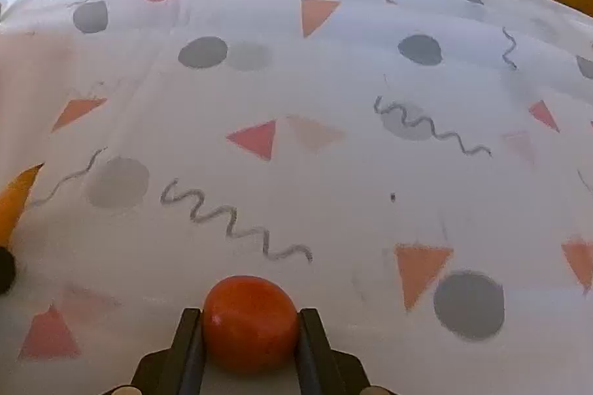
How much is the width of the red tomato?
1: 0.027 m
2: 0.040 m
1: 0.027 m

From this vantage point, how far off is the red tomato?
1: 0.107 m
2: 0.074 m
1: 0.107 m

